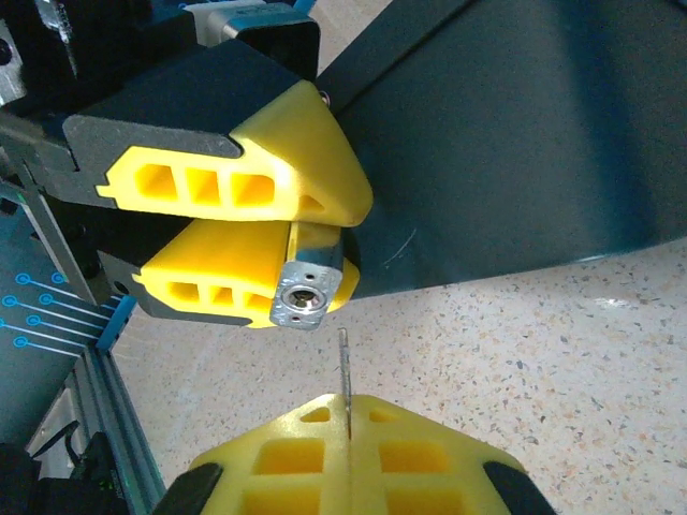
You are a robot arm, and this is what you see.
The distance between the camera and the padlock at column 308, row 292 comes out to 11.0 cm.
Relative to the camera, the dark blue box at column 537, row 140 sits at a depth of 8.5 cm.
Checking the spot at pixel column 298, row 17 against the spot at pixel column 283, row 105, the farther from the camera turns out to be the spot at pixel column 298, row 17.
Judging by eye, the spot at pixel column 607, row 149 is 7.8 cm from the camera.
